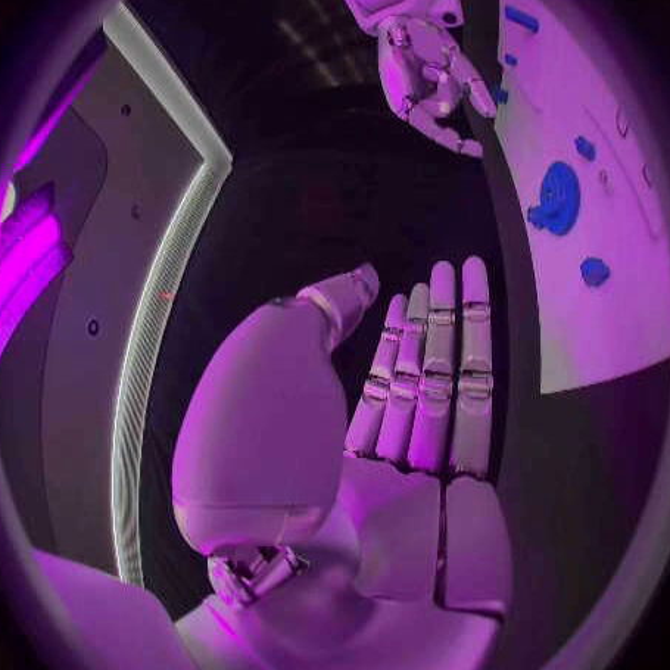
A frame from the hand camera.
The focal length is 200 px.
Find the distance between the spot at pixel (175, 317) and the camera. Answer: 1.015m
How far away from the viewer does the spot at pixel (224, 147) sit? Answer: 1.340m
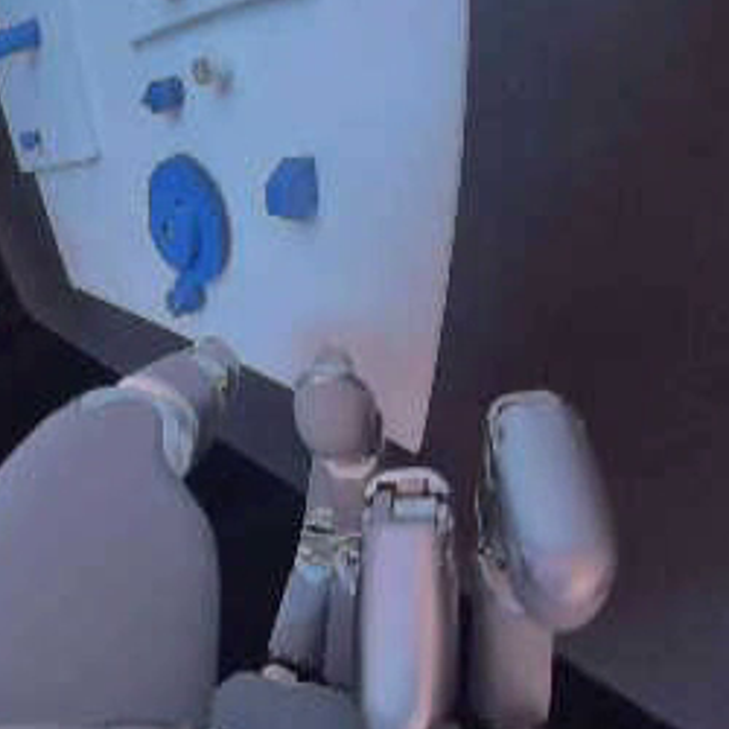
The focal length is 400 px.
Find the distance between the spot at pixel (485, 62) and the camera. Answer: 0.118m
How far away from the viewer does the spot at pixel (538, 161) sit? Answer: 0.125m
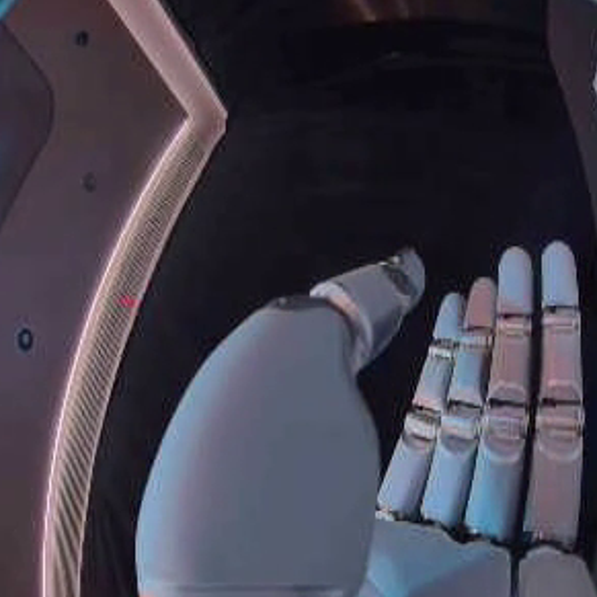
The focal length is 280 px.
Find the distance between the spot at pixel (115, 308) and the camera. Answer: 1.218m
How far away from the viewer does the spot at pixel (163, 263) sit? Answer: 1.347m
